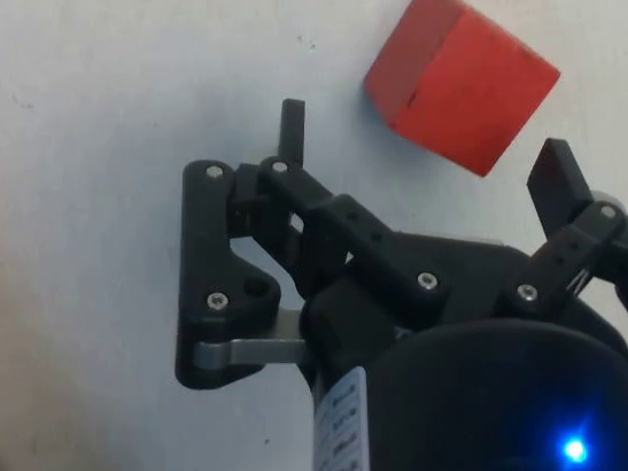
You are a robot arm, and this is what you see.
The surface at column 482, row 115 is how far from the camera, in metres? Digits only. 0.256
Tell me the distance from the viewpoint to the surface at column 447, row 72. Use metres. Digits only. 0.245
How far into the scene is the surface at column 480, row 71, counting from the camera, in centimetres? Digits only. 24.7
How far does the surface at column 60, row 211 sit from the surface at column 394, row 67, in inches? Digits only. 6.2
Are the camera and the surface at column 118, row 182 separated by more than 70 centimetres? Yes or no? No.
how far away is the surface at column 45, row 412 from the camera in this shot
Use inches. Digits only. 14.6
